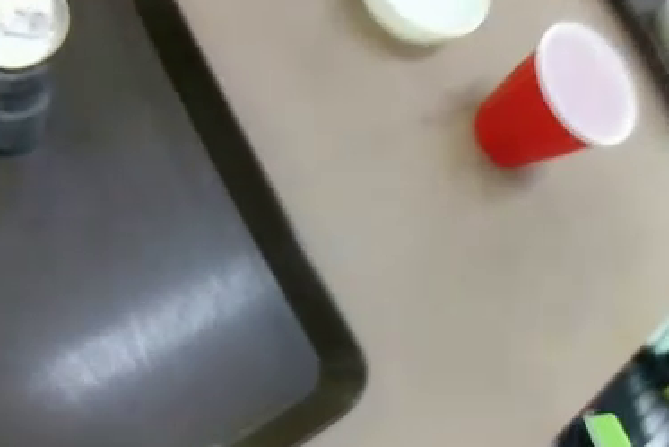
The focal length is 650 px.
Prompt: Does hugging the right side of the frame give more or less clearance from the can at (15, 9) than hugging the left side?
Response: more

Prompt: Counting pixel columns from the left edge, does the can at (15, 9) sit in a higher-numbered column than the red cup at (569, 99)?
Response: no

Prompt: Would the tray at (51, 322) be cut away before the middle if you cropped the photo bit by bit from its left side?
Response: yes

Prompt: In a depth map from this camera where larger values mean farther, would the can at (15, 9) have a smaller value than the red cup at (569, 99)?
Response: yes

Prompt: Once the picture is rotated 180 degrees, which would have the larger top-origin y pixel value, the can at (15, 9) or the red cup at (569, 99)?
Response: the can

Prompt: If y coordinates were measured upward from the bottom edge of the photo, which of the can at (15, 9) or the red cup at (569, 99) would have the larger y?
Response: the can

